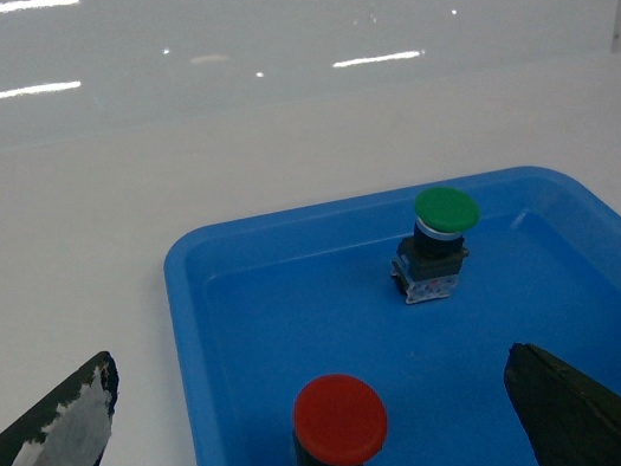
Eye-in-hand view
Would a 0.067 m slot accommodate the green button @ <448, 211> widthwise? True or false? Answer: True
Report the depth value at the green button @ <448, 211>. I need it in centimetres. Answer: 28.0 cm
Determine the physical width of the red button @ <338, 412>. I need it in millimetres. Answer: 37 mm
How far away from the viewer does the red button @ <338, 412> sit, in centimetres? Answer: 19.3 cm
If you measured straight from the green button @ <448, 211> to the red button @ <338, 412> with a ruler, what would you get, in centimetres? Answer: 14.6 cm
